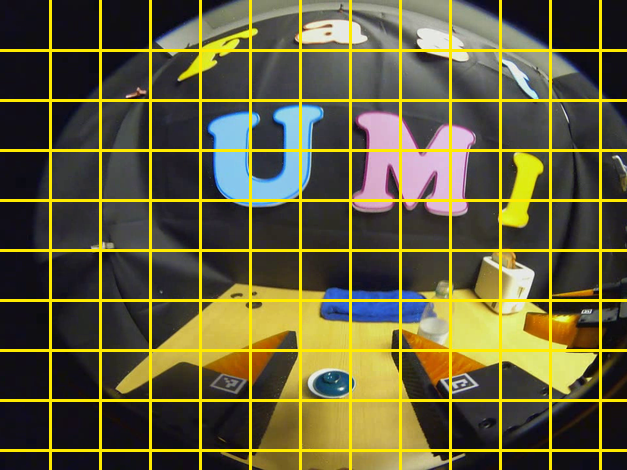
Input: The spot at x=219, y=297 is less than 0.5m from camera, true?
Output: No.
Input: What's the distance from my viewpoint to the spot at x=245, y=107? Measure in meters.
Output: 0.487m or so.
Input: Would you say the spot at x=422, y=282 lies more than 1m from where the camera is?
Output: No.
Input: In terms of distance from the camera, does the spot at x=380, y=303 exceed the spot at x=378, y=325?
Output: Yes.
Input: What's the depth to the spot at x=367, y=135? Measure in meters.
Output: Maybe 0.483m.
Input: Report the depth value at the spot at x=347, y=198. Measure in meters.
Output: The camera is 0.563m from the spot at x=347, y=198.
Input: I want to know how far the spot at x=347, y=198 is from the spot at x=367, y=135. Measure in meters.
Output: 0.203m
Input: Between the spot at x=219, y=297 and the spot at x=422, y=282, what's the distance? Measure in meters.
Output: Approximately 0.729m.
